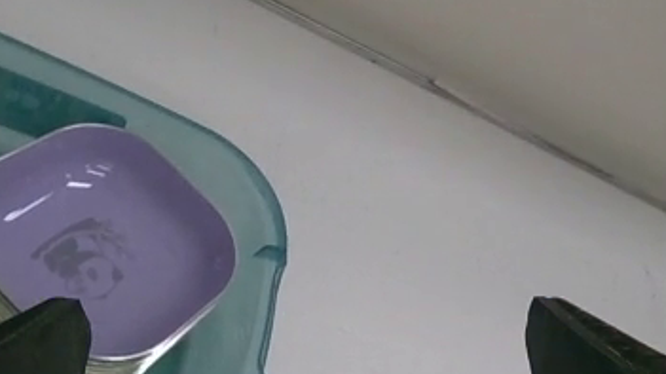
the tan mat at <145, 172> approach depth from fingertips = Not in the image.
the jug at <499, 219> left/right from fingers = Not in the image.
